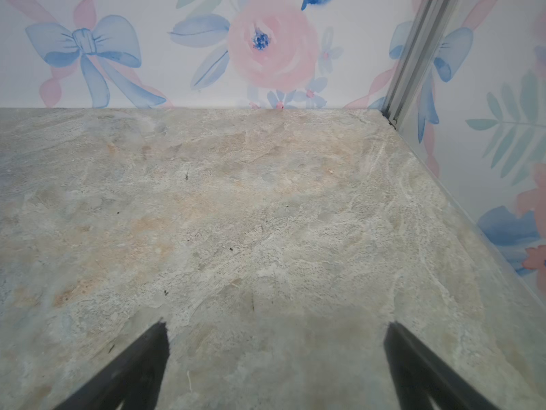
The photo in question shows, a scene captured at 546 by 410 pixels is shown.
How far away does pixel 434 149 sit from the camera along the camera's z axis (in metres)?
0.366

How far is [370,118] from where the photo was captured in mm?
382

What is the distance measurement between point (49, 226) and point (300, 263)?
0.240 meters

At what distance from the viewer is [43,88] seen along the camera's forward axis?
0.371 m

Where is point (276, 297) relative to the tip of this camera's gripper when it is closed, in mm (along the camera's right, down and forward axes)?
(1, 21, 95)

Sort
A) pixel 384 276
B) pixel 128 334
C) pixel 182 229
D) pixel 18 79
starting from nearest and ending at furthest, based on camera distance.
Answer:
1. pixel 128 334
2. pixel 384 276
3. pixel 182 229
4. pixel 18 79

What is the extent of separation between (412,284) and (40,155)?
0.435 metres

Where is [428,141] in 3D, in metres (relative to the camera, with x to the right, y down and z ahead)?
(0.262, -0.100, 0.379)

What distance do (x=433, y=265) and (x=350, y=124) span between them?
0.233 m

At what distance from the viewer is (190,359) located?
16.0cm

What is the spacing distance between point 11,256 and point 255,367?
0.226 meters

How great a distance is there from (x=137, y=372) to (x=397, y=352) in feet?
0.292

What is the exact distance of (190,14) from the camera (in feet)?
1.076

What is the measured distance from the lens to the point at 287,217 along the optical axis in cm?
24.2

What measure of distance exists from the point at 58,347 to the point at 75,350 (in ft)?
0.040

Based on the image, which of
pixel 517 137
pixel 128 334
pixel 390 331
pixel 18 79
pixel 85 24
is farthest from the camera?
pixel 18 79

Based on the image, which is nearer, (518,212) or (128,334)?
(128,334)

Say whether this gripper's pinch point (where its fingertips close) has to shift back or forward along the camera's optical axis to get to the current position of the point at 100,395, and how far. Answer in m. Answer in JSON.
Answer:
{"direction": "back", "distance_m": 0.028}

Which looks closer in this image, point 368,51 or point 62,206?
point 62,206

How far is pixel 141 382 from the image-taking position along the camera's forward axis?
83 millimetres

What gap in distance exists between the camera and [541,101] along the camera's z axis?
22.9 centimetres

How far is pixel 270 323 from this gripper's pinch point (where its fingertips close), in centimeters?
8.9

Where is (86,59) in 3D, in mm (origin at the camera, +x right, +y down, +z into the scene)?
(-278, -205, 351)

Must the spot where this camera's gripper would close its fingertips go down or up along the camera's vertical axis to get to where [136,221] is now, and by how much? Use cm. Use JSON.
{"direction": "up", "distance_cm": 3.5}

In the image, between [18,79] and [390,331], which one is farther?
[18,79]

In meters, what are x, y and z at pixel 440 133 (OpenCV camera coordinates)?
(0.263, -0.106, 0.353)

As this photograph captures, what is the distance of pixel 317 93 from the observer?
41.8 cm
